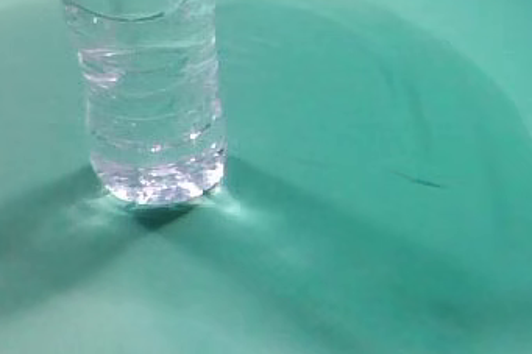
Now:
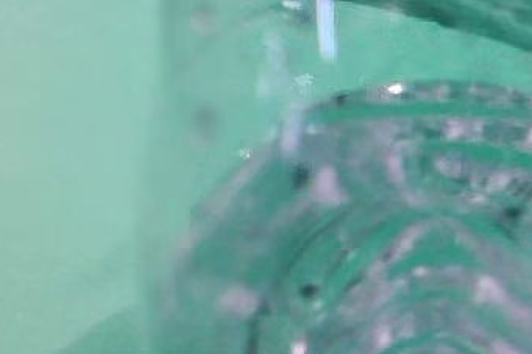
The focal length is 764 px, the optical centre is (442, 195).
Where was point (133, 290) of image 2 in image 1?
out of view
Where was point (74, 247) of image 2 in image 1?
out of view
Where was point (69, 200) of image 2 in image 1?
out of view
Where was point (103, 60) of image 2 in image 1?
out of view
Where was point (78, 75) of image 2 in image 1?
out of view
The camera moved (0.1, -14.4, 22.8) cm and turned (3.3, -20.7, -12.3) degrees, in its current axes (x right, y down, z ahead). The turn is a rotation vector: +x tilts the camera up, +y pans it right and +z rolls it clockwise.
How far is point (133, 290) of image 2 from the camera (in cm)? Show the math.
Match in image 1: out of view, so can't triangulate
Depth by eye ≈ 29.0 cm
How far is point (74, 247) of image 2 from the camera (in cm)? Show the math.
Match in image 1: out of view, so can't triangulate
Depth by eye ≈ 30.8 cm
